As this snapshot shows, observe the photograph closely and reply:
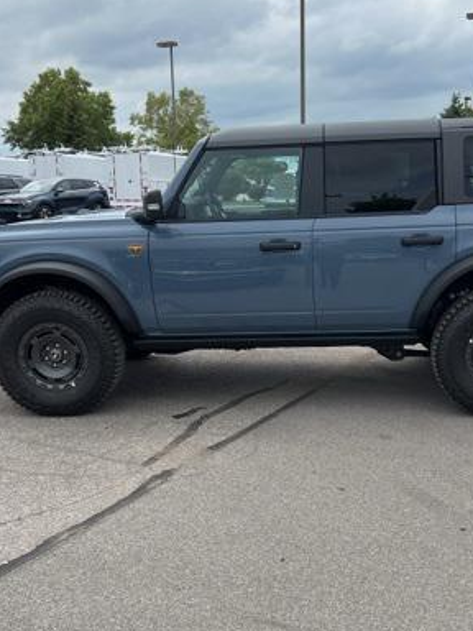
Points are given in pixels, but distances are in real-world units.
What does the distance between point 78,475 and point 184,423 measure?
3.49 ft

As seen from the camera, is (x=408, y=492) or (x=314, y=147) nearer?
(x=408, y=492)

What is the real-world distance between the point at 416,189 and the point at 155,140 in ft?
205

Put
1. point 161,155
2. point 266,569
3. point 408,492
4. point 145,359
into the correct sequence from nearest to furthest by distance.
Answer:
point 266,569 < point 408,492 < point 145,359 < point 161,155

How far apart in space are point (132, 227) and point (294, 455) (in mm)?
1985

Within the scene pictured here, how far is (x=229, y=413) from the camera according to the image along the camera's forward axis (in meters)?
5.49

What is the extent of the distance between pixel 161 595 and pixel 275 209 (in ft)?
9.84

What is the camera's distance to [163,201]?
5384 millimetres

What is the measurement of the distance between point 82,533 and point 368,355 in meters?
4.13

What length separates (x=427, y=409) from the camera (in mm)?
5454

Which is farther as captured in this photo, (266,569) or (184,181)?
(184,181)

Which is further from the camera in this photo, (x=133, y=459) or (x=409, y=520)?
(x=133, y=459)

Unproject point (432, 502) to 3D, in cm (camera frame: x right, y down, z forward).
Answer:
(97, 92, 384)

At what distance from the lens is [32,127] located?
58.6 m

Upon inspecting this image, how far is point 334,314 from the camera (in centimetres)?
536

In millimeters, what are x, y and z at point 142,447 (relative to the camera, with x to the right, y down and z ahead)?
(-572, 805, 4831)

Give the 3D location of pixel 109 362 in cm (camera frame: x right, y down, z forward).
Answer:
(-87, 32, 549)

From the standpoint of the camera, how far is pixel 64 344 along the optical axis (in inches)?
220

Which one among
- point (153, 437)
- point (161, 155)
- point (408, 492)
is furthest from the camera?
point (161, 155)

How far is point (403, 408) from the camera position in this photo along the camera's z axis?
5504mm

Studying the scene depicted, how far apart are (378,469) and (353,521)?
2.40ft

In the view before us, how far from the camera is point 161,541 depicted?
11.5 feet

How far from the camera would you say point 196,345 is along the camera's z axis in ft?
18.4
